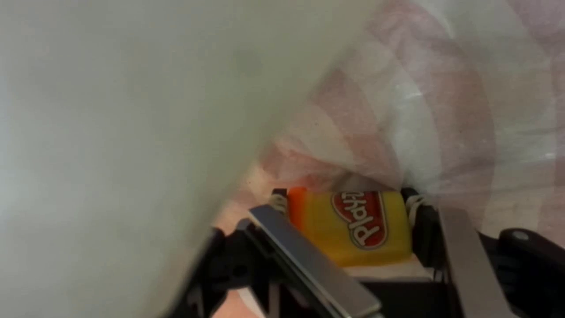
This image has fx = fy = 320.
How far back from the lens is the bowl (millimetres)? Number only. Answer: not visible
i need the depth for the small yellow can
Answer in millimetres. Number only. Answer: 135
I'd like the distance from the camera to point 493,44. Answer in millimetres. Number only. Answer: 132
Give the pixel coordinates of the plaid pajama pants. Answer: can't see any plaid pajama pants
